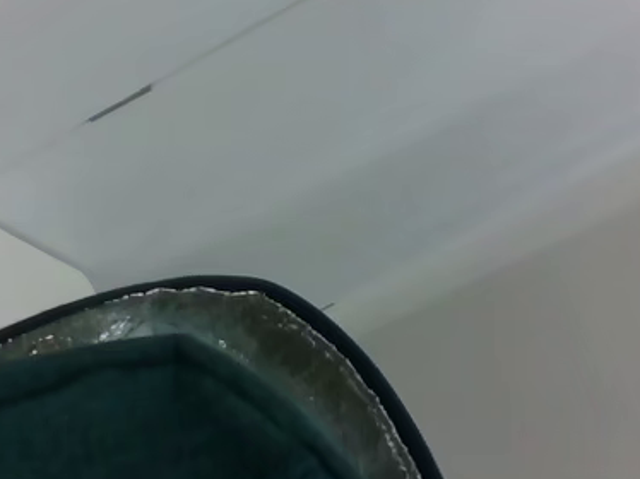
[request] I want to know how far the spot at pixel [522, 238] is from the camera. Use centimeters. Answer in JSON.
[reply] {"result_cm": 139}
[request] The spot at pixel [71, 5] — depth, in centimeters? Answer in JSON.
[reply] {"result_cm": 50}
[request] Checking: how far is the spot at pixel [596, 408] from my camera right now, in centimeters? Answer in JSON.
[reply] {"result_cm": 149}
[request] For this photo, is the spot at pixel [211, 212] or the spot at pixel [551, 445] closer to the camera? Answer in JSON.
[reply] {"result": "spot at pixel [211, 212]"}
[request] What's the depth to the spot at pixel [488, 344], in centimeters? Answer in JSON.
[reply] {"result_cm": 152}
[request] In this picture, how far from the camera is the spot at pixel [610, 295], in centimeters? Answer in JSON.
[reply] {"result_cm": 150}
